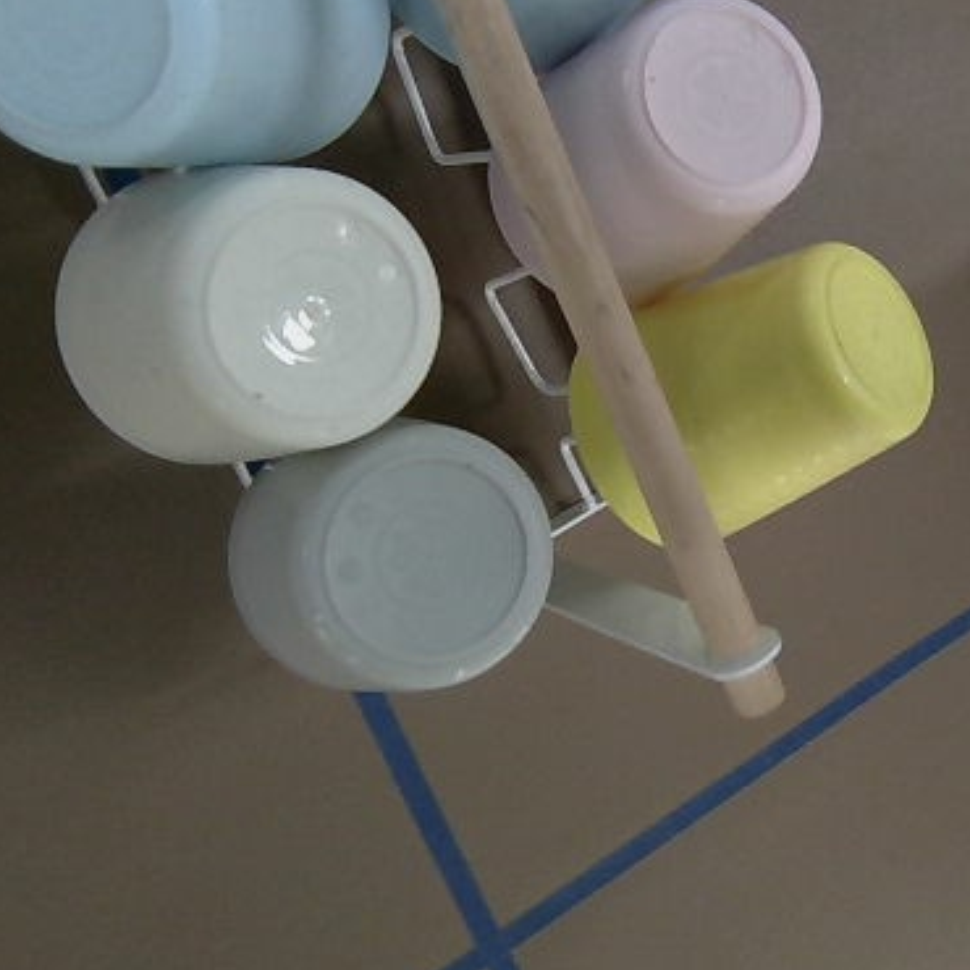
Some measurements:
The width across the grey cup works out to 0.07 m.
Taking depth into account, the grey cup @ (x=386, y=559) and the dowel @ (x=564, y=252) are 0.08 m apart.
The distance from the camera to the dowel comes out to 0.26 m.
